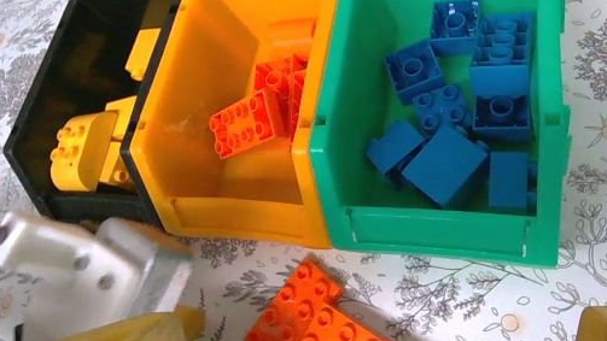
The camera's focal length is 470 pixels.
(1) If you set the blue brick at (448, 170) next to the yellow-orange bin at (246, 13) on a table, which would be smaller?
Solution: The blue brick
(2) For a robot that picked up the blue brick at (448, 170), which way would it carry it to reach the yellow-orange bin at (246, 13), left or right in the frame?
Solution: Left
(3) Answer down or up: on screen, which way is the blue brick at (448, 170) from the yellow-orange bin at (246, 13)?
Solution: Down
